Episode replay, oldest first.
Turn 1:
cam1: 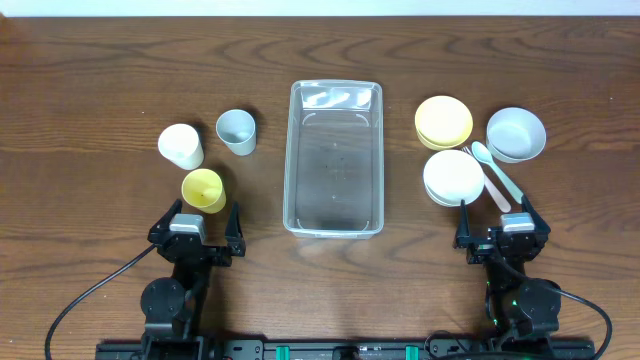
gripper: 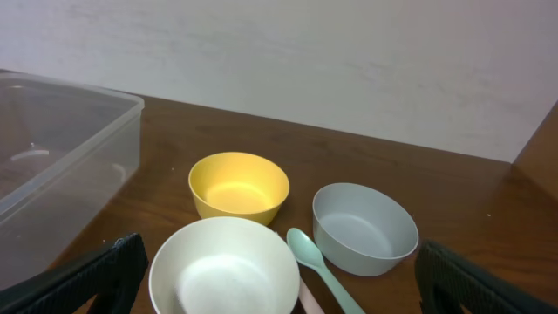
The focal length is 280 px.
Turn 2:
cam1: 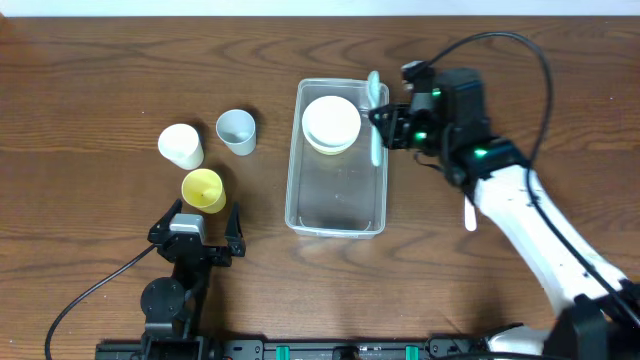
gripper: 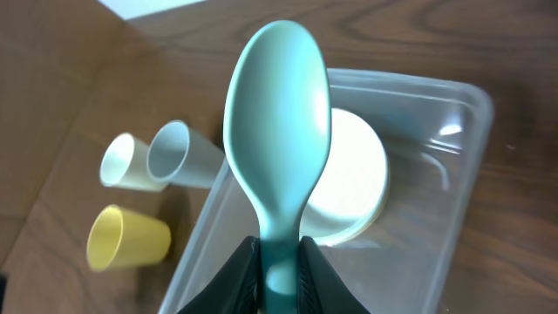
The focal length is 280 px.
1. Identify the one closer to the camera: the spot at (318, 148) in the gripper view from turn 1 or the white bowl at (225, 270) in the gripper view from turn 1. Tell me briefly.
the white bowl at (225, 270) in the gripper view from turn 1
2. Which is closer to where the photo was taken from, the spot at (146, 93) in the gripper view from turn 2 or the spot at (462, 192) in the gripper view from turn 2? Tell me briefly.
The spot at (462, 192) in the gripper view from turn 2 is closer.
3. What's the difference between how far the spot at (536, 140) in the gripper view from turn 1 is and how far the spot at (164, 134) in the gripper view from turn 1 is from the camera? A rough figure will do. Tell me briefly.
About 10 centimetres further away.
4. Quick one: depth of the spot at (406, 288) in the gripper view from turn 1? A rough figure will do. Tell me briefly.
About 30 centimetres from the camera.
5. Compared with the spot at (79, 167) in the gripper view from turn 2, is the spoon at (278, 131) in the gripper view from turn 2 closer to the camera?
yes
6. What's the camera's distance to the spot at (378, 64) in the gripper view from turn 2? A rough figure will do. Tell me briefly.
I'd estimate 32 centimetres.
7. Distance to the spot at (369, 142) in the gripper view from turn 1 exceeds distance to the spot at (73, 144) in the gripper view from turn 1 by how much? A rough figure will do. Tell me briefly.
I'd say 22 centimetres.
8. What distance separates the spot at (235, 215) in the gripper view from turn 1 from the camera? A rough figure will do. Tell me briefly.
Its depth is about 29 centimetres.
